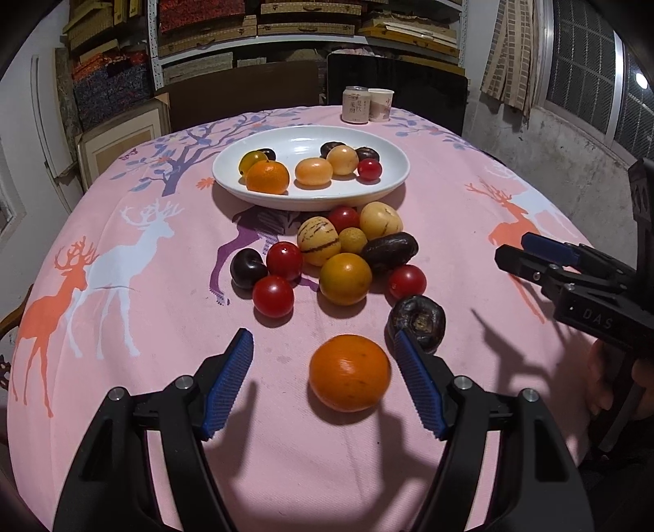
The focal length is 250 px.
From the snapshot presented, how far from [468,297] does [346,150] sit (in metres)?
0.22

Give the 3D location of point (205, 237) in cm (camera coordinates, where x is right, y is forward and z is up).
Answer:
(-12.1, 23.8, 3.3)

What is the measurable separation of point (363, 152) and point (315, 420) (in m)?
0.32

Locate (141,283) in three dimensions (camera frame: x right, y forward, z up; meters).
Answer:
(-0.169, 0.190, -0.013)

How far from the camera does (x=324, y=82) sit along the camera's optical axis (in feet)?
3.73

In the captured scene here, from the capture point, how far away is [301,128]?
0.39 meters

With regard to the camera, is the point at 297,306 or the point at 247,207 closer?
the point at 297,306

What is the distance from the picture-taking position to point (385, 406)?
0.14 metres

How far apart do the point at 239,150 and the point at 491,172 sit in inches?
17.65

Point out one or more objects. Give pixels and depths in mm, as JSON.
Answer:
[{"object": "paper cup", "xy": [379, 104], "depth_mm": 505}, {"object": "drink can", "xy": [356, 104], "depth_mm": 483}, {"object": "red tomato", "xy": [369, 169], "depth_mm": 286}, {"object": "orange", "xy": [349, 373], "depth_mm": 114}, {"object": "dark wrinkled fruit", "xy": [418, 321], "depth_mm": 154}, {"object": "white oval plate", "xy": [388, 186], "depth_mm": 238}]

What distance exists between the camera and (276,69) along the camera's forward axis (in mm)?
1009

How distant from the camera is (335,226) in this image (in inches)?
8.84

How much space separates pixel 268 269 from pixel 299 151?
26.1 cm

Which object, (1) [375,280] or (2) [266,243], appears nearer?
(1) [375,280]

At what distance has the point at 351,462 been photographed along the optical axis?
0.365 ft

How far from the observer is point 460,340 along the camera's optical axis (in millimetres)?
164

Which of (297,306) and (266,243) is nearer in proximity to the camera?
(297,306)

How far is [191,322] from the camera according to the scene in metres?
0.17
